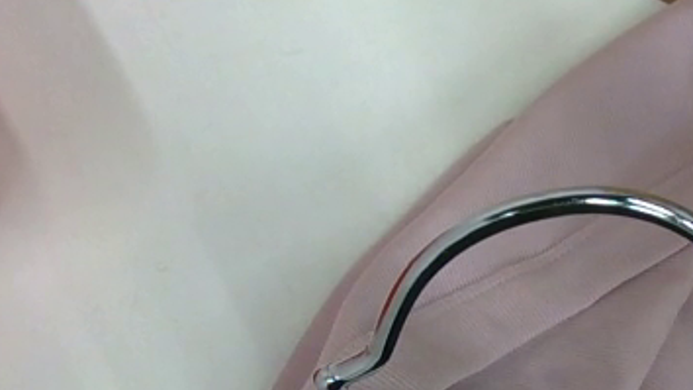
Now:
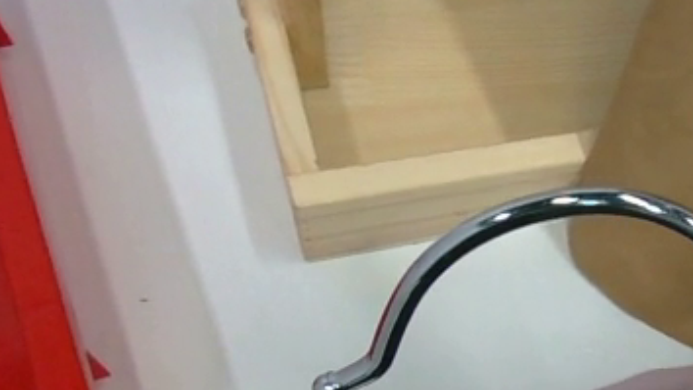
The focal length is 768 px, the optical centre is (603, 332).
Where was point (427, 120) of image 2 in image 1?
out of view
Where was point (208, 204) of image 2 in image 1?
out of view
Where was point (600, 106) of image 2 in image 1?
out of view
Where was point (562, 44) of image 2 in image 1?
out of view
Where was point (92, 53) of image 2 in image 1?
out of view
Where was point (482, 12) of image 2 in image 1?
out of view
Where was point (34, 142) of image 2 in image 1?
out of view
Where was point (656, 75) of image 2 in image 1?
out of view
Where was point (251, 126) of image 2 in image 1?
out of view
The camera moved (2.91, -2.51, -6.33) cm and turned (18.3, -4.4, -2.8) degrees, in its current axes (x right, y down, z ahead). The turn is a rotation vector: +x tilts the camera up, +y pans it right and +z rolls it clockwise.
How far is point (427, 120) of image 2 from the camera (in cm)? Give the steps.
Same point in image 1: out of view, so can't triangulate
Depth by eye ≈ 40.1 cm
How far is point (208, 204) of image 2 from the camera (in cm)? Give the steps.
Same point in image 1: out of view, so can't triangulate
Depth by eye ≈ 35.9 cm
